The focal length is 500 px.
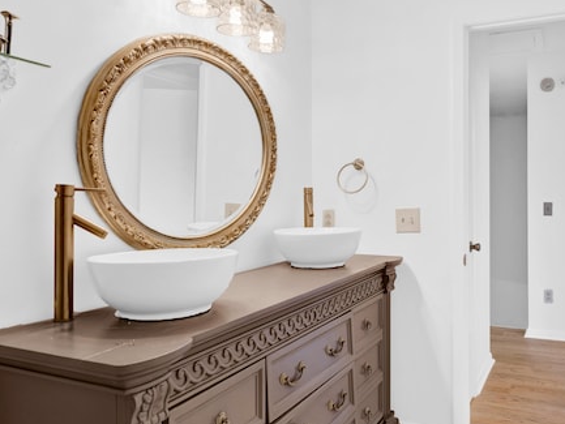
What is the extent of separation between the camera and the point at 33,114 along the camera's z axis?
1357 millimetres

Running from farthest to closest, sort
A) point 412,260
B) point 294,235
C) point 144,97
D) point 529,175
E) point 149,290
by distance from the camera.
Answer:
point 529,175 → point 412,260 → point 294,235 → point 144,97 → point 149,290

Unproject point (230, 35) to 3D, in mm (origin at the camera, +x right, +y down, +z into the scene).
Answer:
(-202, -691, 1954)

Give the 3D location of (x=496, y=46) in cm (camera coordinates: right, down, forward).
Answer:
(165, -128, 366)

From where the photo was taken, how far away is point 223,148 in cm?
204

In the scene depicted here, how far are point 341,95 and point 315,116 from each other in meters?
0.18

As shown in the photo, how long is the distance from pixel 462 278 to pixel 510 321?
8.77 ft

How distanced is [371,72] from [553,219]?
2367mm

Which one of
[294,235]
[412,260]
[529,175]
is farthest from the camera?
[529,175]

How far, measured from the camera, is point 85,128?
1476 mm

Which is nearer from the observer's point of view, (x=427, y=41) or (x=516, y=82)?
(x=427, y=41)

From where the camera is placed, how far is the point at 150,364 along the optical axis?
101 centimetres

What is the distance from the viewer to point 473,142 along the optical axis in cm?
290

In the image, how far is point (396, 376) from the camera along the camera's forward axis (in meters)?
2.52

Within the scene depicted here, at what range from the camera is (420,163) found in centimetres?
241

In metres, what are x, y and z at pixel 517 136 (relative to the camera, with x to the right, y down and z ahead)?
(2.44, -0.79, 4.94)

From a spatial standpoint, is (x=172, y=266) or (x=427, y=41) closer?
(x=172, y=266)

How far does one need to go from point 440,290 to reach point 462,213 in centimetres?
39

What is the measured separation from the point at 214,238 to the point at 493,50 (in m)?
2.96

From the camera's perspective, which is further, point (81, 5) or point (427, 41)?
point (427, 41)

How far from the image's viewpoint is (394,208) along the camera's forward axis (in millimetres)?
2482

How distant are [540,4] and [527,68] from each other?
6.78ft

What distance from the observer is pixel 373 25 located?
8.27 feet
